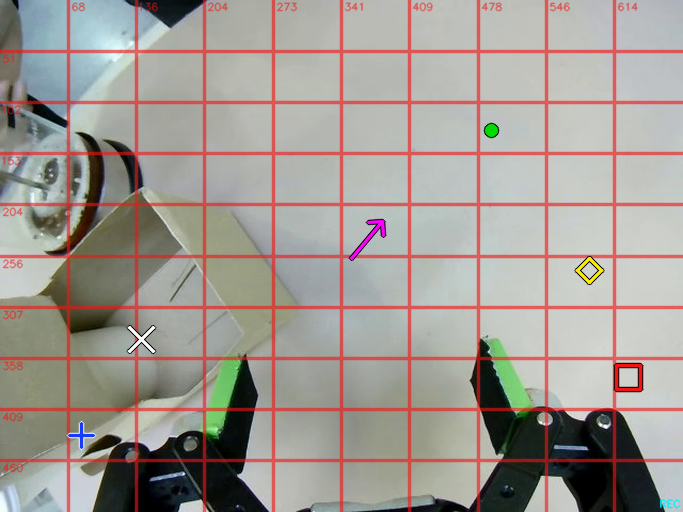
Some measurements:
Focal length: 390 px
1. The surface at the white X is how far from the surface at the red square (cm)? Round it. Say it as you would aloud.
Thirty-five centimetres.
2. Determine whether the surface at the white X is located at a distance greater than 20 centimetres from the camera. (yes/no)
Yes.
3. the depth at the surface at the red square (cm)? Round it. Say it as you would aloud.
Twenty-one centimetres.
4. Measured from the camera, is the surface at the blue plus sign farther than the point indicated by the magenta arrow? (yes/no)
No.
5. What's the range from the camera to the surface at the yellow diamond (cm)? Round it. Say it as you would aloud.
Twenty-two centimetres.
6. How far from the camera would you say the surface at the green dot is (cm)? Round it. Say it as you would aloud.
Twenty-three centimetres.
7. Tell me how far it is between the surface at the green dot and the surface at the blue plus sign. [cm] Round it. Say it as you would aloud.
Twenty-nine centimetres.
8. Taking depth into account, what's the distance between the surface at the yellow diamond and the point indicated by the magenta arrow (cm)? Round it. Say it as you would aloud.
Fourteen centimetres.
